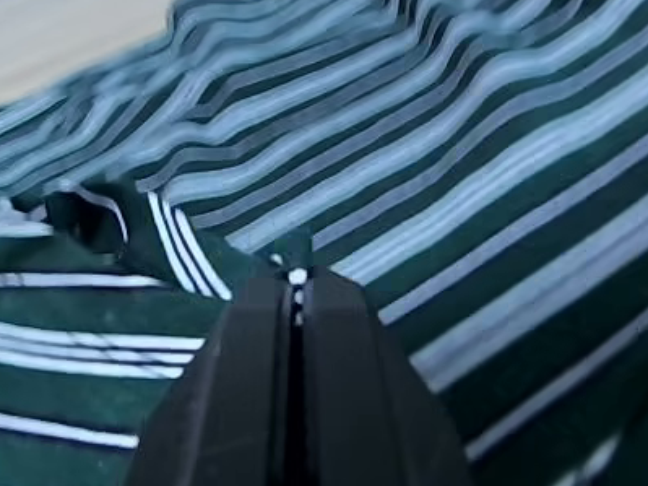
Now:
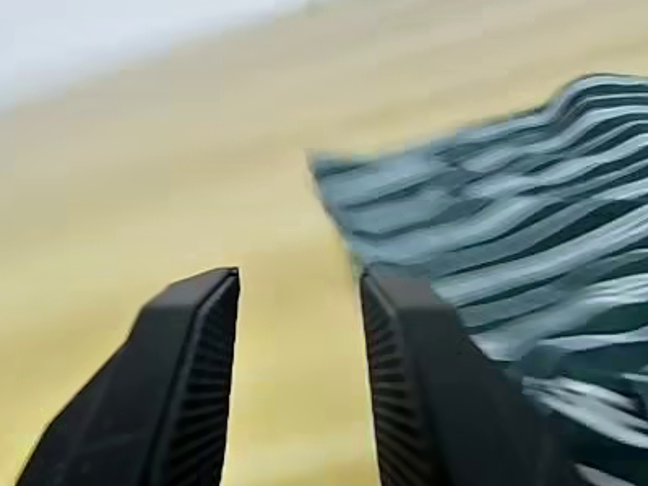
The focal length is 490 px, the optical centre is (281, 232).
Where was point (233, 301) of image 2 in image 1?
on the gripper
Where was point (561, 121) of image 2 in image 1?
[170, 35]
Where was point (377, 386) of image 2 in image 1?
on the gripper
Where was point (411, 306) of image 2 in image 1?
on the gripper
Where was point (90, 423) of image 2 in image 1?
on the gripper
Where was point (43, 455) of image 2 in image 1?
on the gripper
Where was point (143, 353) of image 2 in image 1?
on the gripper
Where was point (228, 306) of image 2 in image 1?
on the gripper
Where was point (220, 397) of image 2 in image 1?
on the gripper
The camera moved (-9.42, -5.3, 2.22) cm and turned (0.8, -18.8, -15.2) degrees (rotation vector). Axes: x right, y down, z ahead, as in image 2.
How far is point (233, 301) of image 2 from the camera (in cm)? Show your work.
In image 1: it moves with the camera, so can't triangulate
Depth by eye ≈ 9.1 cm
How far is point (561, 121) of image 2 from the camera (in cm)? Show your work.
In image 1: (170, 35)
Lens distortion: small
Corrected for the turn = (170, 35) rotated by (-0.8, 18.8, 15.2) degrees = (385, 43)
Disparity in x = 385 - 561 = -176 px
Pixels from centre = 385 - 281 = 104 px
Depth = (focal length × move right - pixels from centre × move ahead) / disparity = (490 × (-9.42) - 104 × 2.22) / (-176) = (-4615.8 - 230.88) / (-176) = -4846.68 / (-176) = 27.5 cm
